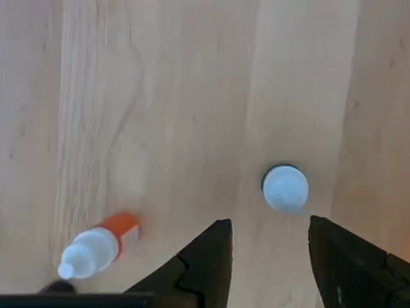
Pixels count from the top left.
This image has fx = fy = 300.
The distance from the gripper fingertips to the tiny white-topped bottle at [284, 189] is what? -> 1.0 inches.
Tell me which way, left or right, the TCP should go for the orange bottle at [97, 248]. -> Left.
